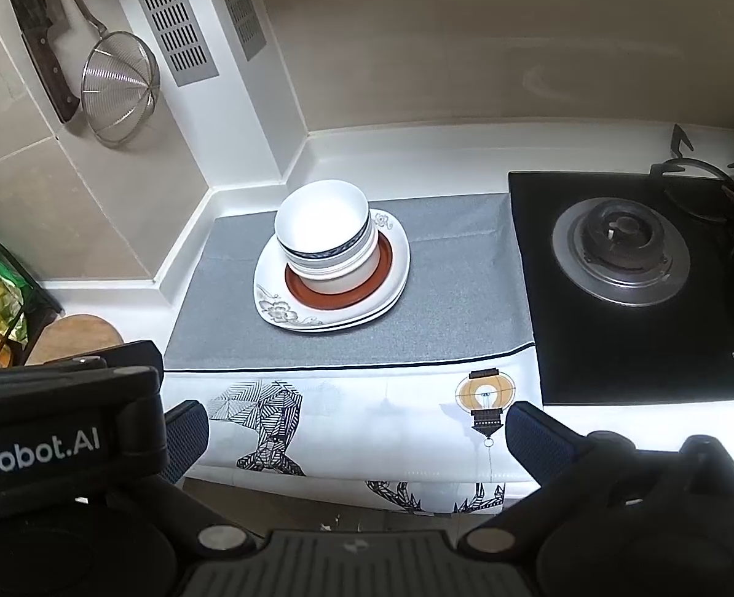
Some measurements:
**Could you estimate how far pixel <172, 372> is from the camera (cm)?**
58.5 cm

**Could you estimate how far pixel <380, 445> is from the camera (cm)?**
46.1 cm

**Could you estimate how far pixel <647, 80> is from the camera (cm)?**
59.3 cm

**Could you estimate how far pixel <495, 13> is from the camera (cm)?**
57.9 cm

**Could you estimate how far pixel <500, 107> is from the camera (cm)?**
70.8 cm

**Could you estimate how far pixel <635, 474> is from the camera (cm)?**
7.0 cm

